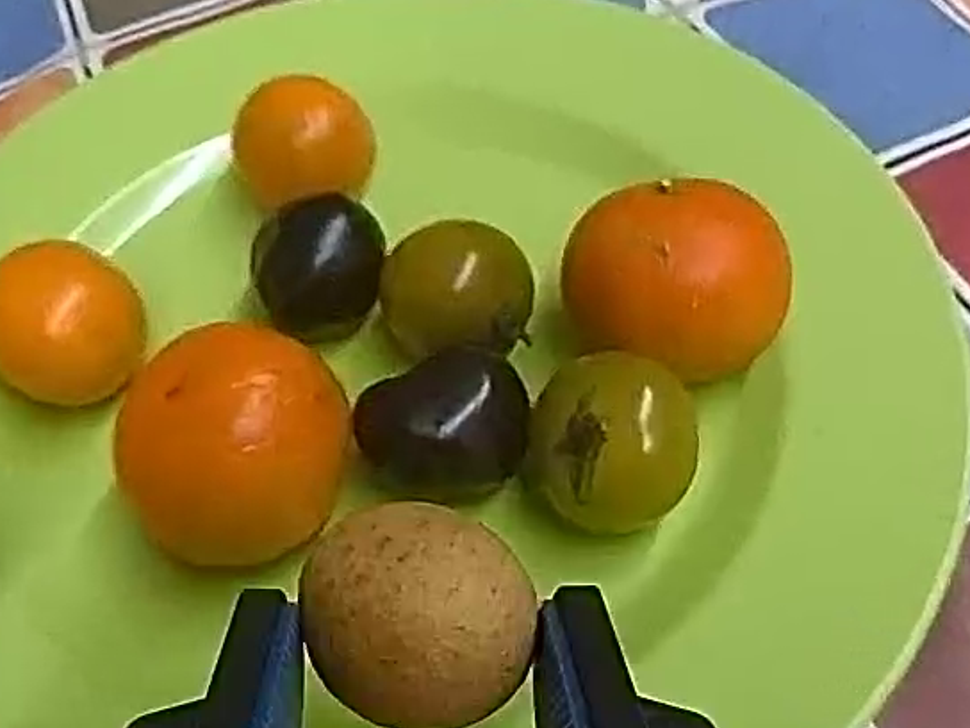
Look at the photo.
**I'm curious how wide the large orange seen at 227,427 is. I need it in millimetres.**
38 millimetres wide.

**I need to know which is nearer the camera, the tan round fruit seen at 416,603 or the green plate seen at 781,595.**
Closer: the tan round fruit

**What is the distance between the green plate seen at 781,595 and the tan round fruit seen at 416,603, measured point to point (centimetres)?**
About 7 centimetres.

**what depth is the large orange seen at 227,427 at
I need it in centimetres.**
Estimated at 17 centimetres.

